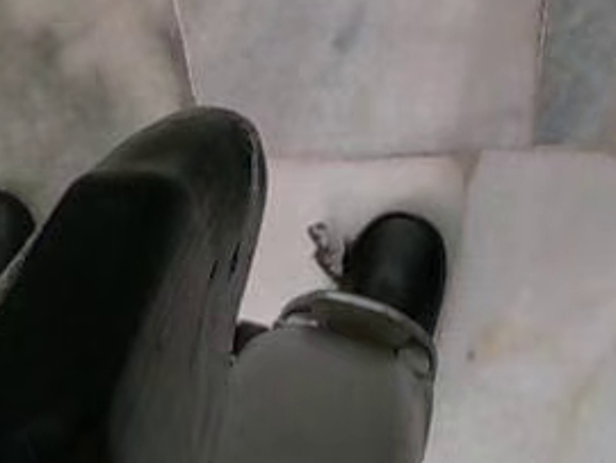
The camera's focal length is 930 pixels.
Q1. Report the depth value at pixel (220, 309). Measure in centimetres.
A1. about 8.3 centimeters

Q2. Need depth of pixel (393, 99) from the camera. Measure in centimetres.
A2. about 63.9 centimeters

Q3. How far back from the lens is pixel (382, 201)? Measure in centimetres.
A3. about 64.7 centimeters

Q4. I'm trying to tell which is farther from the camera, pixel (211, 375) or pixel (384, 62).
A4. pixel (384, 62)

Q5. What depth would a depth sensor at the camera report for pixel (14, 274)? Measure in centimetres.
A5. about 6.9 centimeters

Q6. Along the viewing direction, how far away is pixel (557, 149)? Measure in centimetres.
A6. about 62.3 centimeters

